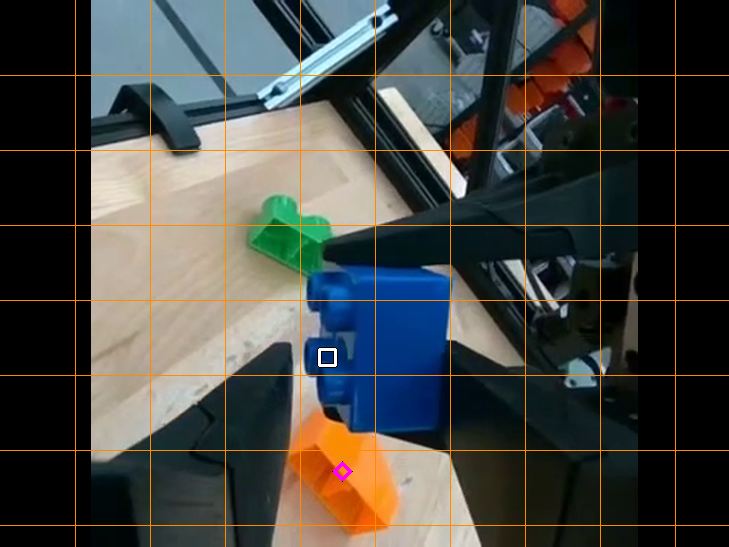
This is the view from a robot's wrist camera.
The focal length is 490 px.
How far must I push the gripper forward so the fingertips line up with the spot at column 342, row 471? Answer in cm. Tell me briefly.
The spot at column 342, row 471 is 11.4 cm ahead.
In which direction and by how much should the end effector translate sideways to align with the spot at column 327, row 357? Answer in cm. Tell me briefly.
About 0.8 cm left, I think.
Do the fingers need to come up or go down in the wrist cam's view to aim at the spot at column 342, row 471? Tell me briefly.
Head down to aim at the spot at column 342, row 471.
